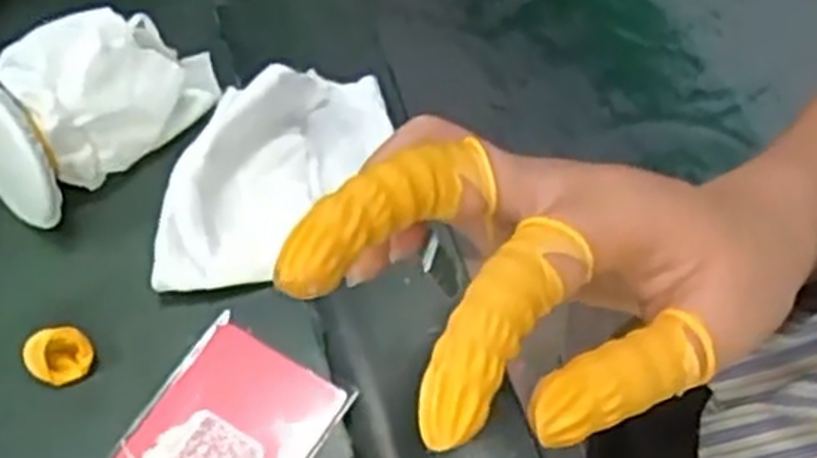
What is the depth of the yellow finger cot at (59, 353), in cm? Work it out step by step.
Edges: (21, 357), (96, 357)
Real span ≈ 2.6 cm
Span in pixels = 96 - 21 = 75 px
Focal length ≈ 1020 px
Distance from the camera = focal length * real span / span in pixels = 1020 * 2.6 / 75 = 35.4 cm
